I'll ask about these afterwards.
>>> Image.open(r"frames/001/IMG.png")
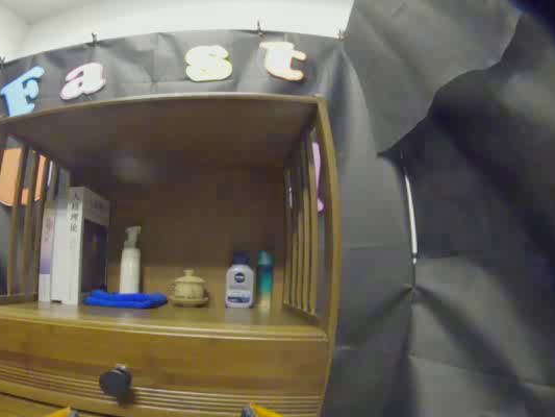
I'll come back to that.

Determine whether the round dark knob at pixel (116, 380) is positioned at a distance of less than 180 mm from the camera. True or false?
False
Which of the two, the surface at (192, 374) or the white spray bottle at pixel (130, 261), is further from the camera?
I'd go with the white spray bottle at pixel (130, 261).
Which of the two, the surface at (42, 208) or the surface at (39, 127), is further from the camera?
the surface at (42, 208)
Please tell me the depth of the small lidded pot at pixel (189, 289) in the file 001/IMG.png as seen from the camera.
It's roughly 663 mm from the lens.
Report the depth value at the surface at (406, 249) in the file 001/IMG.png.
Around 1125 mm.
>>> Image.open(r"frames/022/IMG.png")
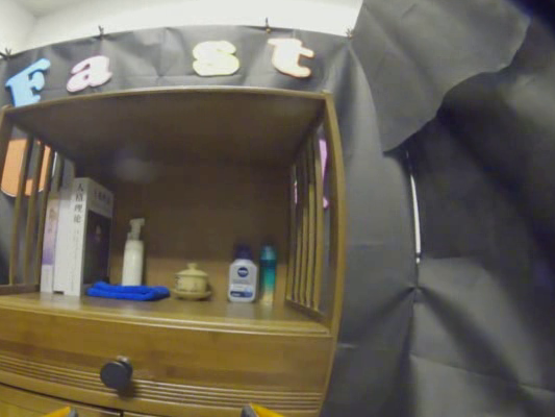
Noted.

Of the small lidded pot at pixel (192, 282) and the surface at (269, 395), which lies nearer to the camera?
Looks like the surface at (269, 395).
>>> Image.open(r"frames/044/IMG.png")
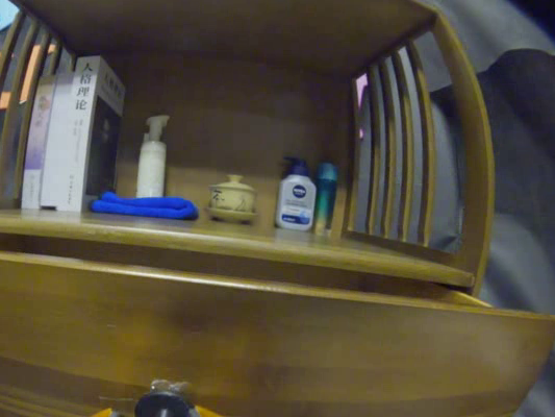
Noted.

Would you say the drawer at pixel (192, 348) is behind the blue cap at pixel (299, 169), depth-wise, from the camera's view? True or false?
False
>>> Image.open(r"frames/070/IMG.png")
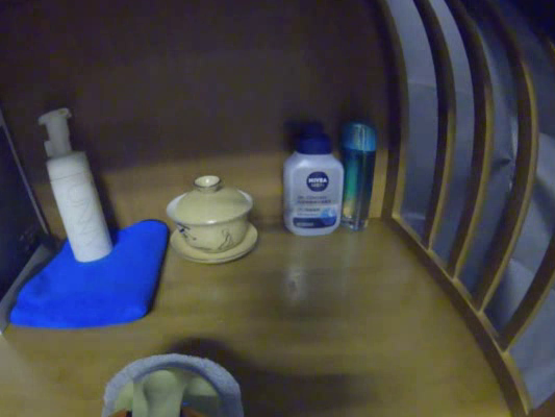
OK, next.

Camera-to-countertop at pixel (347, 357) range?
Looks like 227 mm.
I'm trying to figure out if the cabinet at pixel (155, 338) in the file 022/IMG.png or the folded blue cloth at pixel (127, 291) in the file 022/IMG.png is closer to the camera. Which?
I'd say the cabinet.
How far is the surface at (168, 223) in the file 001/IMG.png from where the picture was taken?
773 mm from the camera.
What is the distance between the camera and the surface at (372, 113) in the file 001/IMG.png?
Looks like 1291 mm.
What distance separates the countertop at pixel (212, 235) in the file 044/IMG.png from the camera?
Around 243 mm.
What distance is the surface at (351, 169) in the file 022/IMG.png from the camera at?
About 1208 mm.
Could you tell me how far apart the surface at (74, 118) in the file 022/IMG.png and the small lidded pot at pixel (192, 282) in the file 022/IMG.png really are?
approx 440 mm
